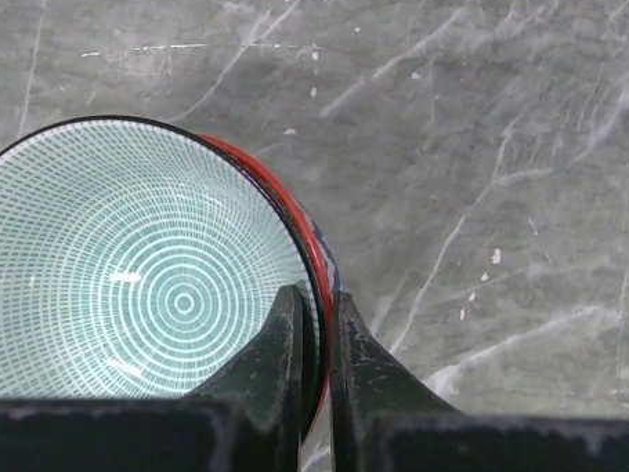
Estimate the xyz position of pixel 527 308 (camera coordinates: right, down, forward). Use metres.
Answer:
(0.098, 0.033, 0.245)

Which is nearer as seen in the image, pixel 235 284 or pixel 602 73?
pixel 235 284

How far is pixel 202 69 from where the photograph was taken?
0.23m

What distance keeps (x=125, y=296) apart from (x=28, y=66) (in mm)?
118

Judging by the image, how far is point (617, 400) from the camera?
0.25 metres

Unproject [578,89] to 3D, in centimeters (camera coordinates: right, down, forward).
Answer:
(12.3, -6.9, 24.8)

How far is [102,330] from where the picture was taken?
17.2 centimetres

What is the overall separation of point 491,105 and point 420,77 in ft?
0.12

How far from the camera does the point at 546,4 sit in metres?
0.25

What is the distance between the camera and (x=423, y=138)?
241 millimetres

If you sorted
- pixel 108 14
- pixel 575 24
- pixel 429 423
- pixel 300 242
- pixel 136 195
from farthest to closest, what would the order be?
pixel 575 24 > pixel 108 14 > pixel 136 195 > pixel 300 242 > pixel 429 423

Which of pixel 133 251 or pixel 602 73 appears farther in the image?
pixel 602 73

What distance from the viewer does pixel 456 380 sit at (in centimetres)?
24.1

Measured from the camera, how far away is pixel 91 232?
16.7 centimetres

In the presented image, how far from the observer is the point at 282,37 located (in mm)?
235

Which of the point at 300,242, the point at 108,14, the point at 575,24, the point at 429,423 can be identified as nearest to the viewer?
the point at 429,423

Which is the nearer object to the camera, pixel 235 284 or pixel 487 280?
pixel 235 284

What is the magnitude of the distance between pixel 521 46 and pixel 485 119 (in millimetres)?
39

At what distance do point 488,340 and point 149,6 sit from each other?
8.18 inches

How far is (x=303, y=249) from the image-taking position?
0.457 feet

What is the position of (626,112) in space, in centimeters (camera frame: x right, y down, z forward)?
(14.8, -5.8, 25.0)

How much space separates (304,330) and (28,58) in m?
0.19

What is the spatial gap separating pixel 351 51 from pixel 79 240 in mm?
140
